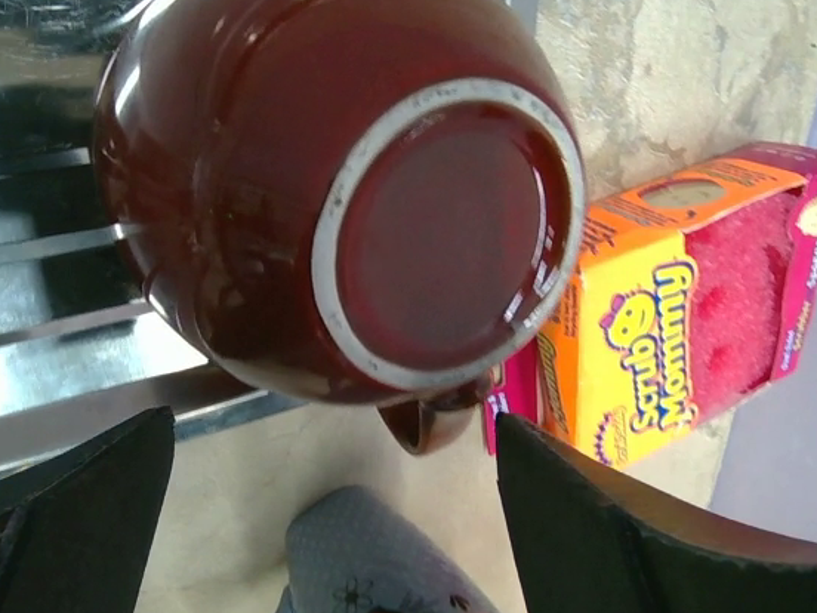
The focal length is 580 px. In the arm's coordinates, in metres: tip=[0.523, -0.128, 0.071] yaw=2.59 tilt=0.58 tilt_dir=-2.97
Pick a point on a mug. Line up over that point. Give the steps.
Mug: pixel (339, 156)
Where the gripper would land: (265, 344)
Gap right in the image: about -0.011 m, ignoring height (the point only appears right of the landing spot because of the viewpoint)
Gap up in the image: about 0.074 m
Image right, in the arm's axes = (cos(yaw), sin(yaw)) = (cos(2.59), sin(2.59)) = (-0.852, 0.524)
Image up, in the arm's axes = (-sin(yaw), cos(yaw)) = (-0.524, -0.852)
Move = gap right * image right + gap up * image up = -0.011 * (-0.852, 0.524) + 0.074 * (-0.524, -0.852) = (-0.029, -0.069) m
New position = tip + move = (0.523, -0.128) + (-0.029, -0.069) = (0.494, -0.197) m
Length of the move = sqrt((-0.029)^2 + (-0.069)^2) = 0.075 m
Lined up already (within 0.02 m)? 0.075 >= 0.02, so no
